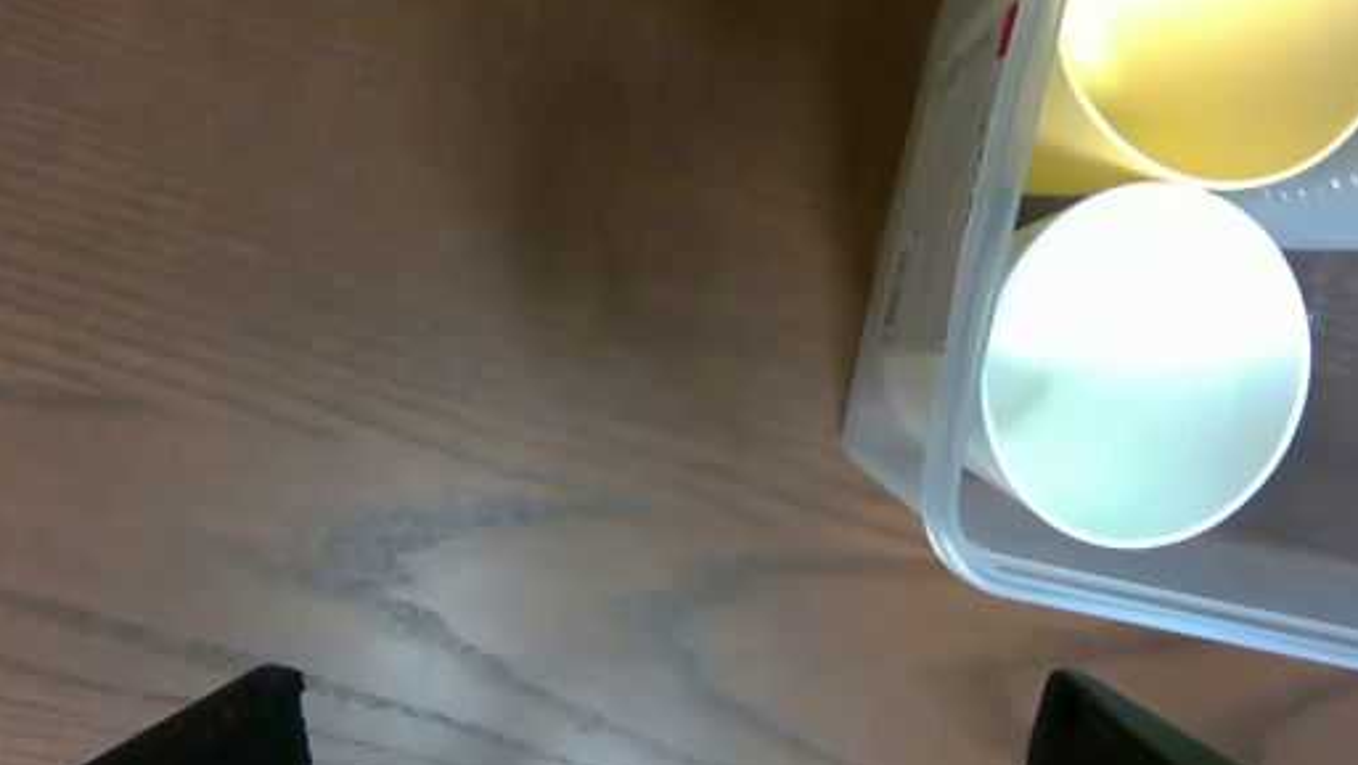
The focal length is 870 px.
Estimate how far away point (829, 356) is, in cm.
26.6
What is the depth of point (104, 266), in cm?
24.0
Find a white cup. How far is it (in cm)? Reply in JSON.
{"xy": [1147, 342], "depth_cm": 18.8}
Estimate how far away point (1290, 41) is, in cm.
20.3
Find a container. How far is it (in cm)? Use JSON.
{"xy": [1343, 578], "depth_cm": 29.3}
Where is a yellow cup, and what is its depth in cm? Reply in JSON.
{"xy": [1229, 38], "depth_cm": 21.5}
